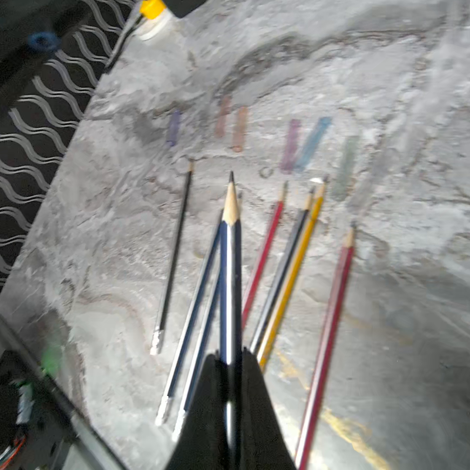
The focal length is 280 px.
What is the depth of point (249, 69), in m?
0.324
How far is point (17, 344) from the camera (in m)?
0.391
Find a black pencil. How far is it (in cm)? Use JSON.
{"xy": [181, 217], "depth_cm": 29.4}
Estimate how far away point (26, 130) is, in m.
0.568
